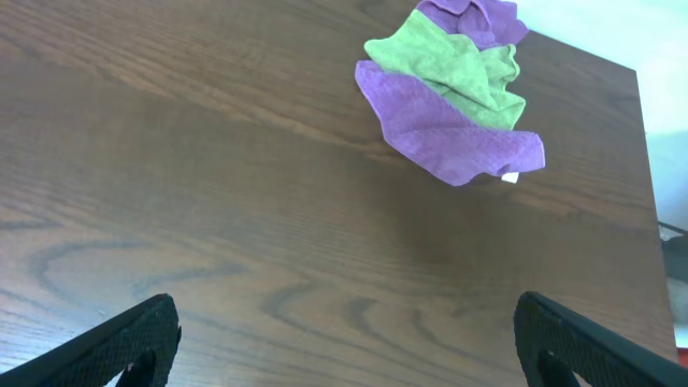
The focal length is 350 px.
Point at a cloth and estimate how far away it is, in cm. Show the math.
Position in the image: (459, 149)
Opposite edges: (425, 168), (454, 106)
Size in pixels = √((454 - 425)² + (168 - 106)²) = 68 px
True size ≈ 9.0 cm
Distance from the camera = focal length · true size / size in pixels = 350 · 9.0 / 68 = 46.3 cm
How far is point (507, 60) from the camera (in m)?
0.496
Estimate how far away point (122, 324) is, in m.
0.073
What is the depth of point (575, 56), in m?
0.635
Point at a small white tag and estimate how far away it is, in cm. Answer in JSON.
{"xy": [510, 177], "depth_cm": 51.1}
